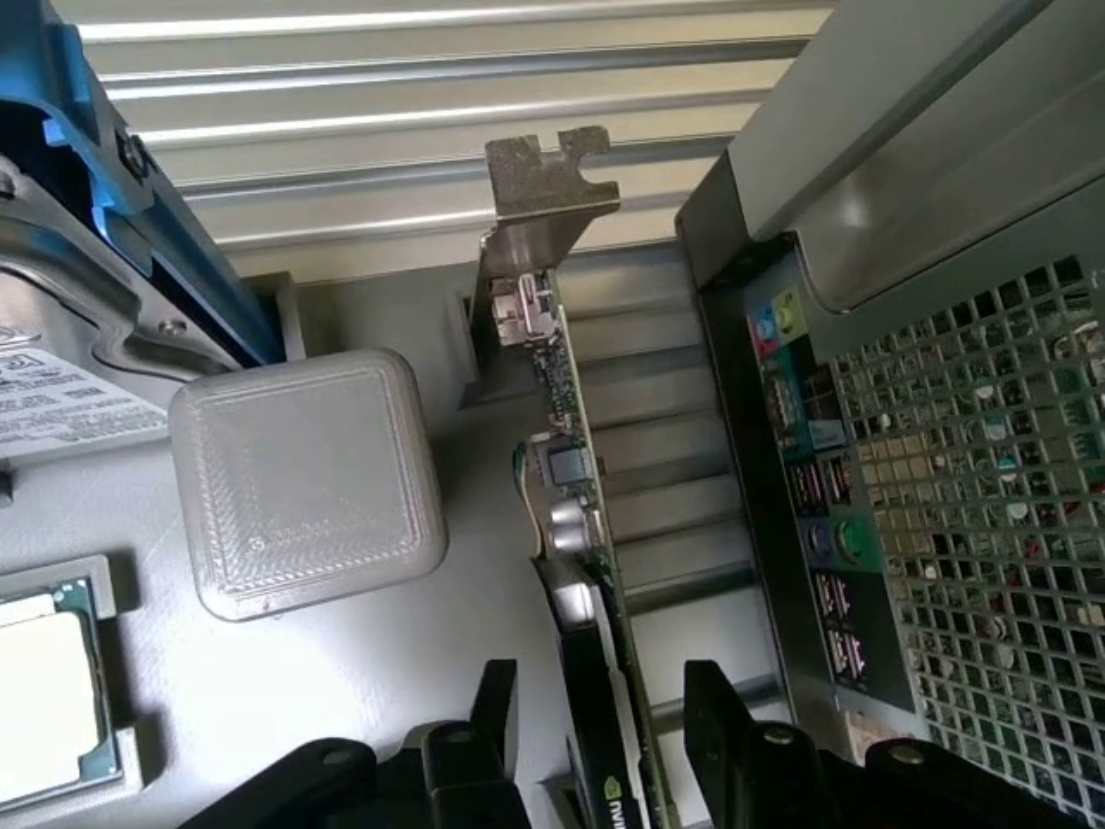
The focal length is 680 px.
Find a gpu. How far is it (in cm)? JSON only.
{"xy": [579, 518], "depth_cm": 14.2}
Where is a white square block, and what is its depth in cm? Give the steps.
Position in the image: (311, 475)
Edges: (182, 508), (431, 458)
Apparent span = sqrt((431 - 182)^2 + (508 - 458)^2) = 254 px
True span: about 2.8 cm
Distance from the camera = focal length * true span / apparent span = 680 * 2.8 / 254 = 7.5 cm
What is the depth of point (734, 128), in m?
0.264
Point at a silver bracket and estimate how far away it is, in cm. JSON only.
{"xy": [544, 190], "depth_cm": 10.0}
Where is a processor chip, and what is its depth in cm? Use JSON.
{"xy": [44, 691], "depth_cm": 17.8}
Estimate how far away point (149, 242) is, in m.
0.101
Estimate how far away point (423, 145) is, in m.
0.242
